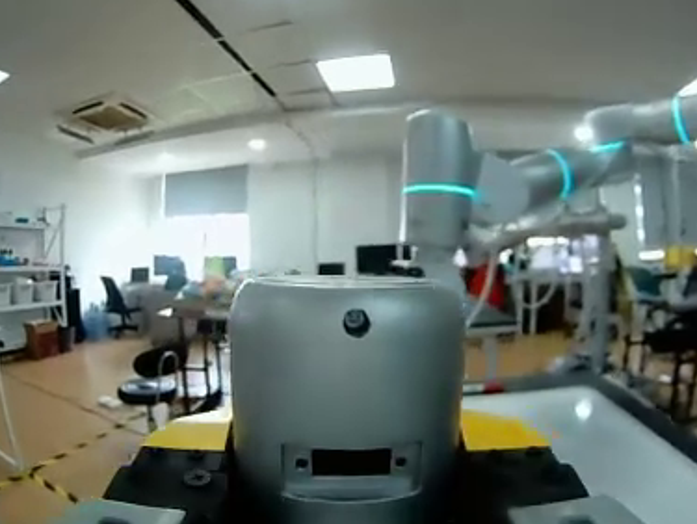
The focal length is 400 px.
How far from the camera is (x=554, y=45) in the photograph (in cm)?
246.8

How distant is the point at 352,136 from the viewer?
15.134 ft

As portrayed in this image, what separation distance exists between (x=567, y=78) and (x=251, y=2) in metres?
2.873

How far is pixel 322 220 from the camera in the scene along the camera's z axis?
4976mm

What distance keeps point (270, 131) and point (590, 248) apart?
3.551 m

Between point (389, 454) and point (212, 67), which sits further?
point (212, 67)

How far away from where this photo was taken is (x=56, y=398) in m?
2.238

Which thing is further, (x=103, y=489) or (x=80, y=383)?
(x=80, y=383)

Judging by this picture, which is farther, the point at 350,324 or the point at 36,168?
the point at 36,168

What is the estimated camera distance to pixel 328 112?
392.5 cm

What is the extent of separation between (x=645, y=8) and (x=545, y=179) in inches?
100.60

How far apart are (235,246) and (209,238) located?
0.409 metres

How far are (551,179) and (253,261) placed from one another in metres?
4.717

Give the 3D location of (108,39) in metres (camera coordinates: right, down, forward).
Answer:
(-1.744, -1.578, 2.118)

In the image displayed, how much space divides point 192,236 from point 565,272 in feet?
15.817

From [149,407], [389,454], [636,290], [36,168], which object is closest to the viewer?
[389,454]

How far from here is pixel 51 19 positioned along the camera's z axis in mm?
1657

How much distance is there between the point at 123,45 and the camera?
2.243 metres

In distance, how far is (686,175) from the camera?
3352mm

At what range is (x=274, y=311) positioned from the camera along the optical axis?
7.5cm

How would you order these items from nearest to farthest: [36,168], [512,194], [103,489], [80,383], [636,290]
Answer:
[512,194]
[103,489]
[636,290]
[80,383]
[36,168]

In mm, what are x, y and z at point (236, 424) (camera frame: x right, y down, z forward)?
(-25, 36, 79)

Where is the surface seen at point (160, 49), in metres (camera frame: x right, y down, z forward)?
(-1.428, -1.589, 2.413)
